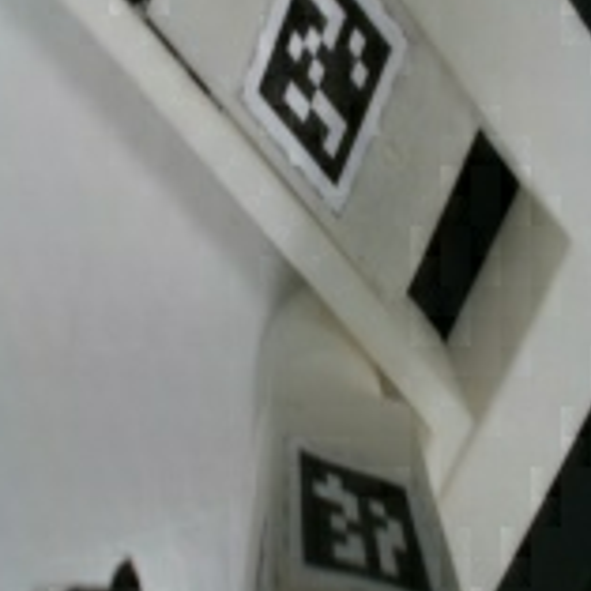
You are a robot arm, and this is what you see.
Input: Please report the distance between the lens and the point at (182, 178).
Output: The picture puts the point at (182, 178) at a depth of 15.0 centimeters.
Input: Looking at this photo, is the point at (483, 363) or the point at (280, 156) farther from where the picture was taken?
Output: In this photo, of the point at (483, 363) and the point at (280, 156), the more distant one is the point at (483, 363).
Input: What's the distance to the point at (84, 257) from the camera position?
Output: The distance between the lens and the point at (84, 257) is 15.2 centimeters.
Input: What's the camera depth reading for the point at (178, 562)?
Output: The estimated depth of the point at (178, 562) from the camera is 16.9 centimeters.
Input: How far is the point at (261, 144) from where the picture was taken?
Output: The picture puts the point at (261, 144) at a depth of 12.3 centimeters.
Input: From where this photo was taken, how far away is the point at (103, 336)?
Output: The point at (103, 336) lies at roughly 15.6 centimeters from the camera.
